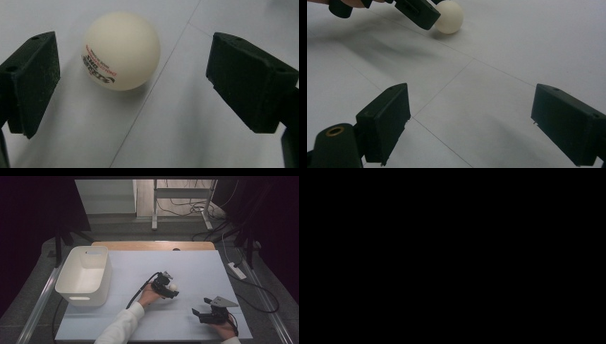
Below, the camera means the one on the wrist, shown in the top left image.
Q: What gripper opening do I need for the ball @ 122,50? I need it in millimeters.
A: 36 millimetres
